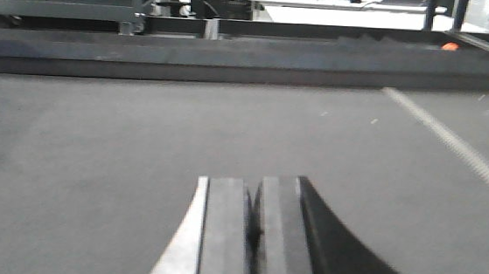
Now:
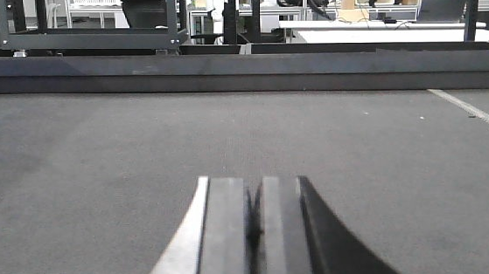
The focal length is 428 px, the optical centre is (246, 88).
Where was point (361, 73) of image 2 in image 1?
[322, 70]
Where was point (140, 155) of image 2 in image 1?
[104, 154]
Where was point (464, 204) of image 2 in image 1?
[403, 218]
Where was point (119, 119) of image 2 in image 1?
[82, 109]
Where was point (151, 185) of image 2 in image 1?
[115, 189]
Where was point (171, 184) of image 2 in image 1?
[135, 189]
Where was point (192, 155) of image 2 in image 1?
[155, 156]
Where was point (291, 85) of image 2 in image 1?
[255, 77]
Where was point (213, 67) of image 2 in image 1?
[178, 56]
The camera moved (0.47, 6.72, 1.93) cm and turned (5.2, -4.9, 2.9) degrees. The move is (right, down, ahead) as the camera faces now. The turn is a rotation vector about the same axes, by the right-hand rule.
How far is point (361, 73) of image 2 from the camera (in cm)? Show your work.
Match in image 1: (322, 70)
Lens distortion: small
With the camera's turn undone = (322, 70) rotated by (-5.2, 4.9, -2.9) degrees = (360, 104)
Parallax in y = 104 - 73 = 31 px
Pixels from centre = 104 - 88 = 16 px
Depth = (focal length * move down - pixels from centre * move ahead) / parallax = (428 * 6.72 - 16 * 1.93) / 31 = (2876.16 - 30.88) / 31 = 2845.28 / 31 = 91.8 cm
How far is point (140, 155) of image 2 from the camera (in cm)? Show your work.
Match in image 1: (104, 154)
Lens distortion: small
With the camera's turn undone = (104, 154) rotated by (-5.2, 4.9, -2.9) degrees = (146, 199)
Parallax in y = 199 - 155 = 44 px
Pixels from centre = 199 - 88 = 111 px
Depth = (focal length * move down - pixels from centre * move ahead) / parallax = (428 * 6.72 - 111 * 1.93) / 44 = (2876.16 - 214.23) / 44 = 2661.93 / 44 = 60.5 cm
